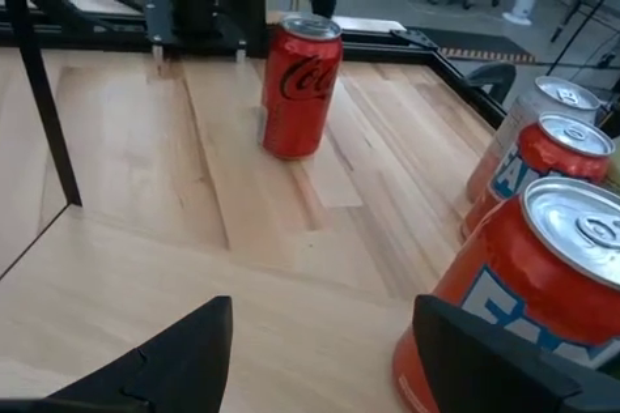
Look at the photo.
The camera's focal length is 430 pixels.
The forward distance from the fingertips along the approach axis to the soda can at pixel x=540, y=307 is 0.025 meters.
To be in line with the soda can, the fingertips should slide 0.072 meters right.
